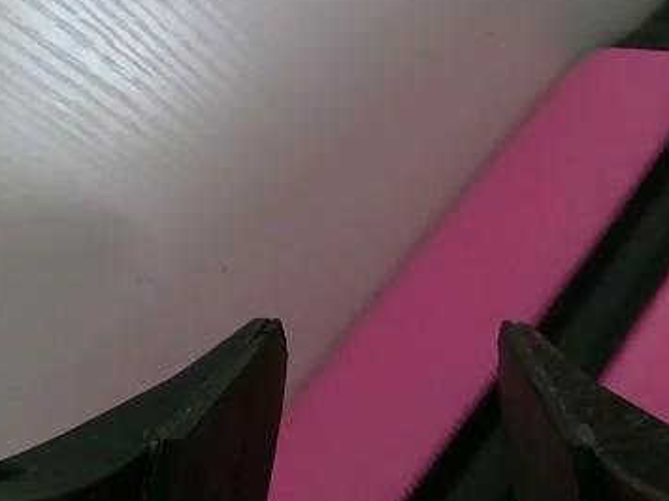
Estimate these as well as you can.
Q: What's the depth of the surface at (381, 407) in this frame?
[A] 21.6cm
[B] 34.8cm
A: [A]
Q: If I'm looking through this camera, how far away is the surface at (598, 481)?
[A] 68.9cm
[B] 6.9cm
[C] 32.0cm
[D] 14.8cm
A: [B]
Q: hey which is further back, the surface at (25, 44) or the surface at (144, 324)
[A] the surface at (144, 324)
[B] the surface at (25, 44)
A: [A]
